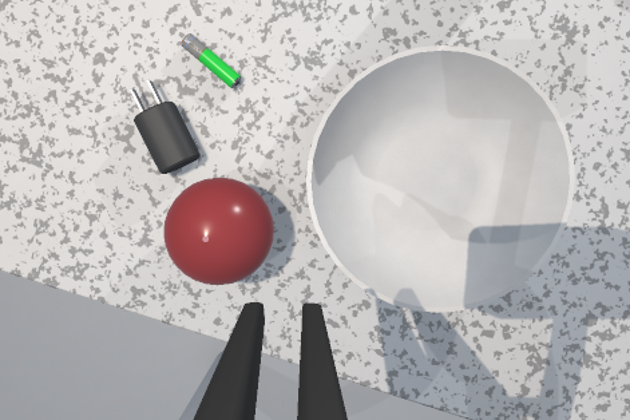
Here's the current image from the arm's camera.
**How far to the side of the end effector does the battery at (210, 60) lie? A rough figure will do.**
left by 0.06 meters

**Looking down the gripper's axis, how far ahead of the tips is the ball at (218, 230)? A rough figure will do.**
0.10 meters

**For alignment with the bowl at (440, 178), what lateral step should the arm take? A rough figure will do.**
right by 0.09 meters

